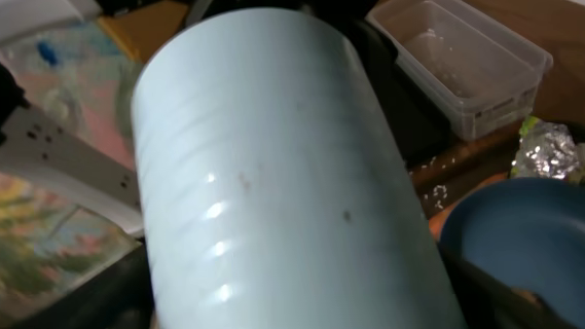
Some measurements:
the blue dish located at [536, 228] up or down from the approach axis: down
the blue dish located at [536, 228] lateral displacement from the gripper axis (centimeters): right by 28.8
